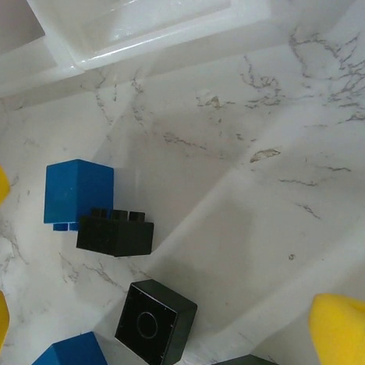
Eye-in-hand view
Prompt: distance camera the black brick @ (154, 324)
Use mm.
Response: 150

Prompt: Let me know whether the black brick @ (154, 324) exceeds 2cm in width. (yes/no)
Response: Yes

